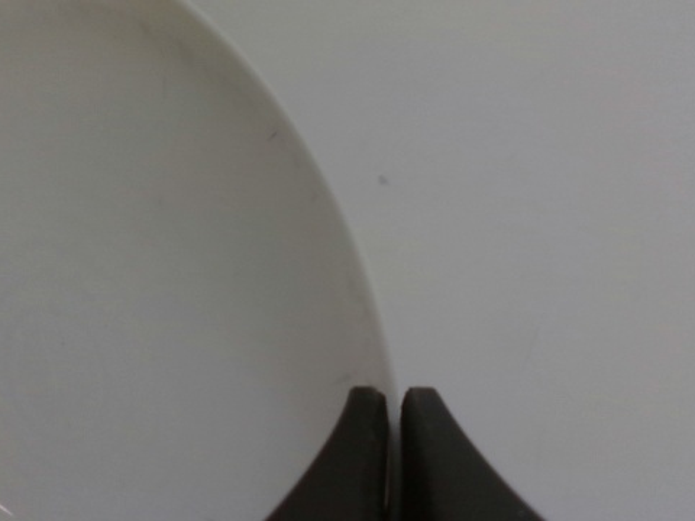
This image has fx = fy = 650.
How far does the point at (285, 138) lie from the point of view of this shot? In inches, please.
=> ~10.9 in
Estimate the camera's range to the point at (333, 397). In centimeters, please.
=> ~16.6 cm
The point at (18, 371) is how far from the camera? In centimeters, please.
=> ~17.8 cm
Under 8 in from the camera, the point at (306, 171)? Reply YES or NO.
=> NO
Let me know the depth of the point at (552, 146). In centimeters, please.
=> ~25.6 cm
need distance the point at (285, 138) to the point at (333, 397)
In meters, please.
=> ~0.143 m
